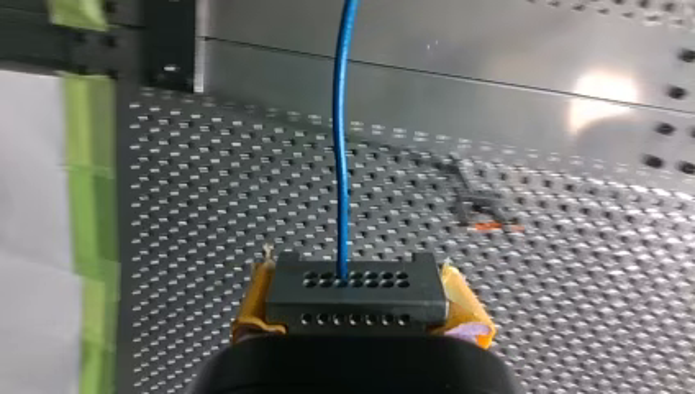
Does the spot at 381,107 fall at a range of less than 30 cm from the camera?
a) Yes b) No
b
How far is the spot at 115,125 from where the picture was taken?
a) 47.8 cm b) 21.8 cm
a
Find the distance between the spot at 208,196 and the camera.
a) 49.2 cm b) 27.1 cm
a
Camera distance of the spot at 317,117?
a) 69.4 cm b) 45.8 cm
b
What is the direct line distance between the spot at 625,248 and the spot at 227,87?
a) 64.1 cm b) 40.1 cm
b
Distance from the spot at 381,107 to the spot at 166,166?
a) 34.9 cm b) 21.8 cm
b
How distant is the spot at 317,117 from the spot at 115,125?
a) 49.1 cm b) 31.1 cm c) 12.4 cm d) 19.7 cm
d
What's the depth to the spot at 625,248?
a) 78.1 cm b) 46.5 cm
b
